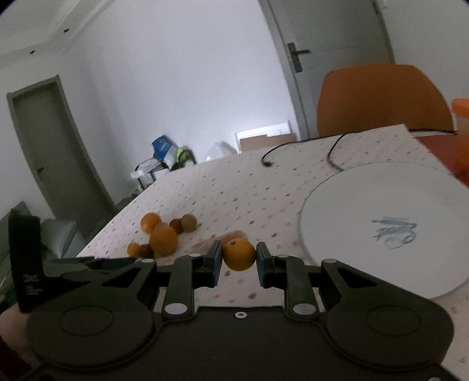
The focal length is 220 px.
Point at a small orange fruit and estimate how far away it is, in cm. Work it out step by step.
Pixel: (238, 250)
Endpoints: (239, 238), (239, 271)
Size in the image = 271 − 238 = 33 px
Physical size ≈ 2.0 cm
Distance from the camera = focal length × physical size / size in the image = 220 × 2.0 / 33 = 13.3 cm
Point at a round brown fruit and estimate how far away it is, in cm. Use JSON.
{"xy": [163, 240], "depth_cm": 27.7}
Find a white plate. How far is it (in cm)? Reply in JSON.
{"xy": [394, 221], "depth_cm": 19.7}
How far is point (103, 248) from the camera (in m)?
0.36
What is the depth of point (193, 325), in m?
0.05
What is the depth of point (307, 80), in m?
1.39
